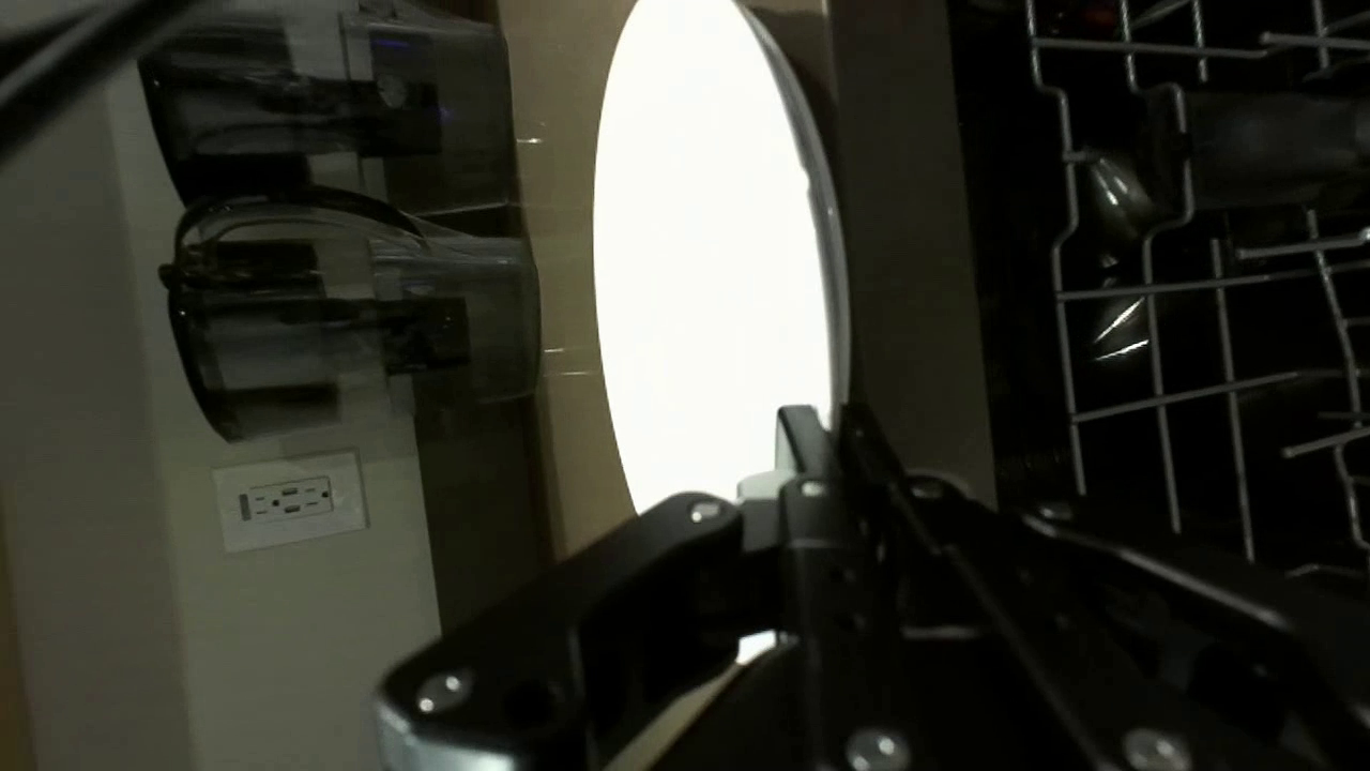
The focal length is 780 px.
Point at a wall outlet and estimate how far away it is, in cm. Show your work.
Pixel: (292, 501)
Endpoints: (284, 459), (297, 541)
Size in pixels = sqrt((297 - 284)^2 + (541 - 459)^2) = 83 px
Physical size ≈ 7.8 cm
Distance from the camera = focal length * physical size / size in pixels = 780 * 7.8 / 83 = 73.3 cm
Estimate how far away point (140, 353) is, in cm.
70.4
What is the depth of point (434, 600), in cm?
78.9
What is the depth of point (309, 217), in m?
0.567
